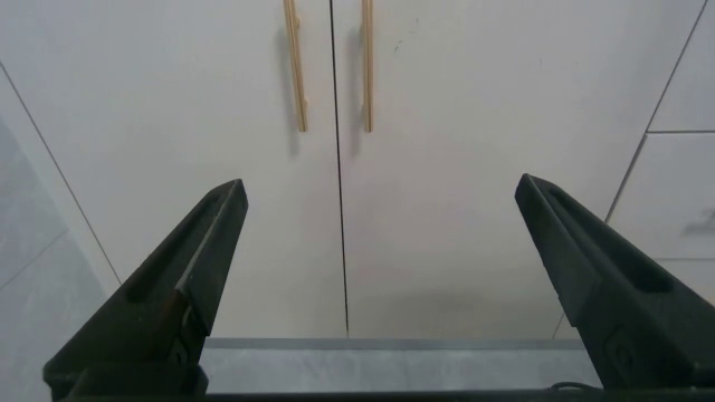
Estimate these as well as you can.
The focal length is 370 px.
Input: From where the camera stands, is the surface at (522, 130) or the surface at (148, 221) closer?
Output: The surface at (522, 130), it seems.
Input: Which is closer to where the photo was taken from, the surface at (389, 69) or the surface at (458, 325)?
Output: The surface at (389, 69), it seems.
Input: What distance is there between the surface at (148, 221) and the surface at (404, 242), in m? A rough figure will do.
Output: Estimated: 0.38 meters.
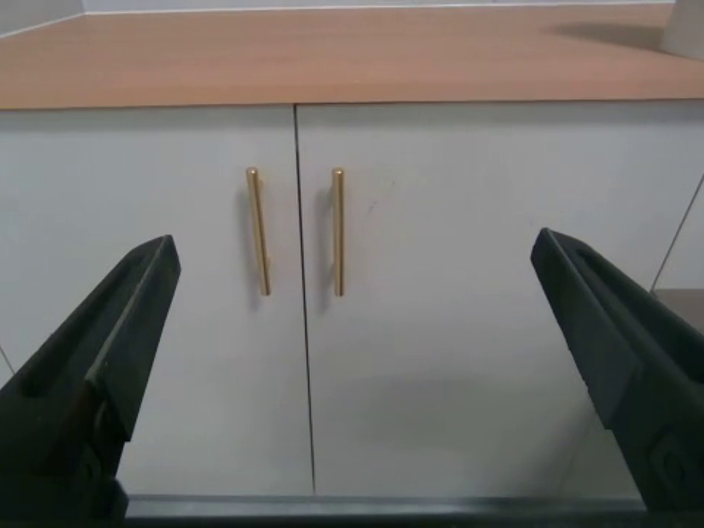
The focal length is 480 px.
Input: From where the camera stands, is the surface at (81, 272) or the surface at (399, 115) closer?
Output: The surface at (399, 115), it seems.
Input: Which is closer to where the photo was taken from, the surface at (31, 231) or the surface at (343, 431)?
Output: The surface at (31, 231), it seems.
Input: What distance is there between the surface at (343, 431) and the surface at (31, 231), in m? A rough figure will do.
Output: Estimated: 0.46 meters.
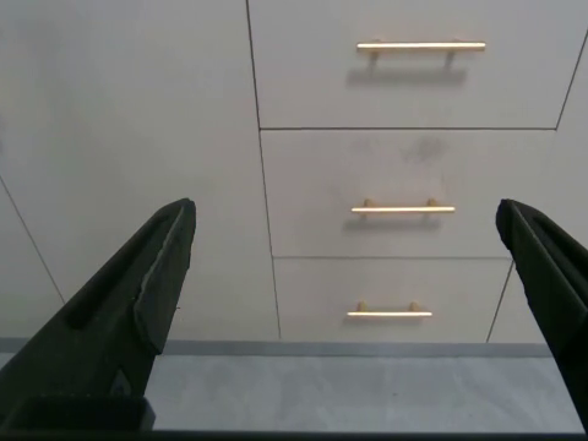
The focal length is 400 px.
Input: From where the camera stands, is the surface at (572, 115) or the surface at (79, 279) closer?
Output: The surface at (572, 115), it seems.
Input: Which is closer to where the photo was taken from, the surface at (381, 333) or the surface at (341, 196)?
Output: The surface at (341, 196), it seems.
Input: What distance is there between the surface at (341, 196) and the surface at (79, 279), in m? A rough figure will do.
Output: Estimated: 0.50 meters.
